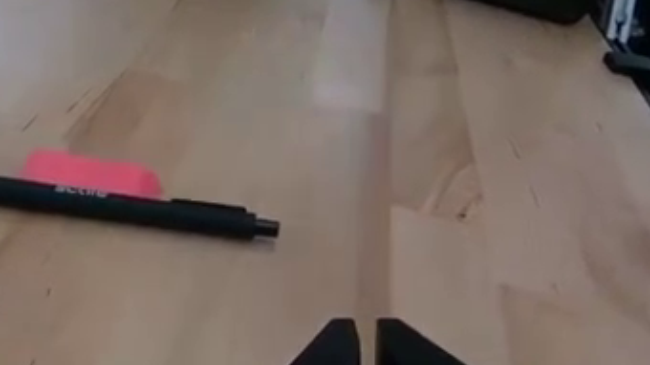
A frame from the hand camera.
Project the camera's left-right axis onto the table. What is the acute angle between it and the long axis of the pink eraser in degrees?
0 degrees
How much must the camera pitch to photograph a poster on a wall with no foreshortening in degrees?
35 degrees
